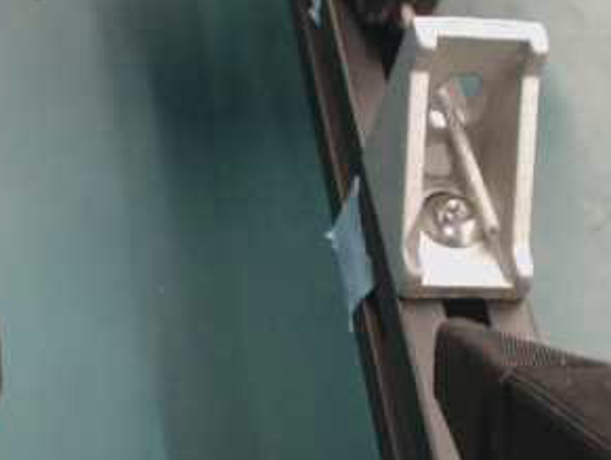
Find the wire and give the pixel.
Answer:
(469, 160)

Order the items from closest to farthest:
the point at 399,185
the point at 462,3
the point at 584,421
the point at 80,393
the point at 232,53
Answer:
the point at 584,421 → the point at 399,185 → the point at 80,393 → the point at 232,53 → the point at 462,3

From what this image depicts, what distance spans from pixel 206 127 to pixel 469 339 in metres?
0.107

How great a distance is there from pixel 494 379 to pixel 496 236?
0.046 m

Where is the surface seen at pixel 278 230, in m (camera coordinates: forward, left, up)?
(0.240, 0.005, 0.000)

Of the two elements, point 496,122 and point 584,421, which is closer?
point 584,421

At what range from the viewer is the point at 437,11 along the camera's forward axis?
0.287 meters

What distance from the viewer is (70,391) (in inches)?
8.25

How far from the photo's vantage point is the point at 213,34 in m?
0.270

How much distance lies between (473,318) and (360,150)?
0.032 m

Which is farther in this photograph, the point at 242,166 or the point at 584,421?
the point at 242,166

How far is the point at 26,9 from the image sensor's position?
0.869ft

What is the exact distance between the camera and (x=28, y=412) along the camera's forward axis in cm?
20.5

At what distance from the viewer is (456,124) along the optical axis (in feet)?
0.645

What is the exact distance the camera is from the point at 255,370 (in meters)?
0.219

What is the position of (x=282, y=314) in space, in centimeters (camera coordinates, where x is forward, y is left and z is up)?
(22.8, 0.4, -1.4)

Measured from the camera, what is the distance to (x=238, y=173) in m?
0.247

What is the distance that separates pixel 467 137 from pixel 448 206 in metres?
0.012
